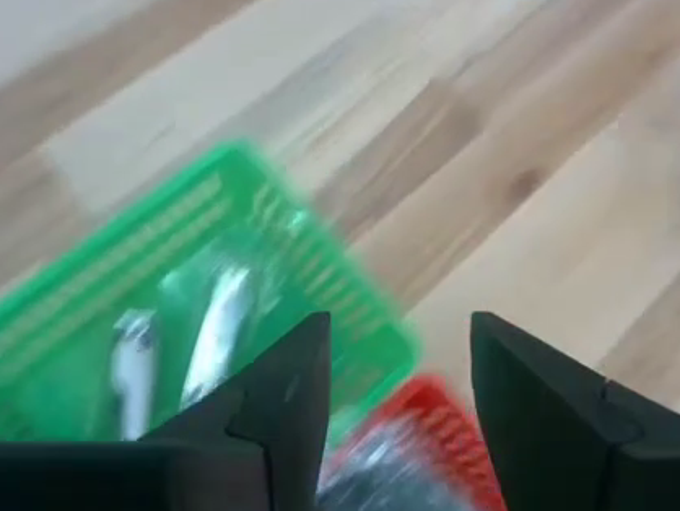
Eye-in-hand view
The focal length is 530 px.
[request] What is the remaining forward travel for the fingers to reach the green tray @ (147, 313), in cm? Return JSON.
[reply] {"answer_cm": 10.9}
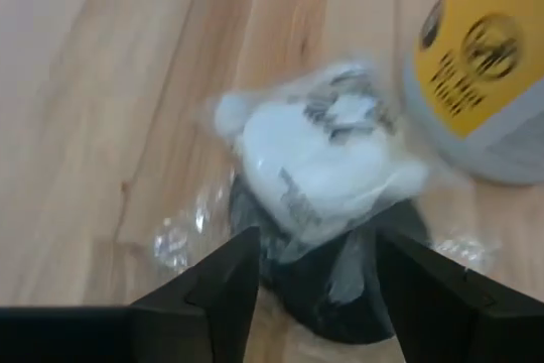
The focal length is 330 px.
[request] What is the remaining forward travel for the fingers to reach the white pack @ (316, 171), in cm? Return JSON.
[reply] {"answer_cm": 1.8}
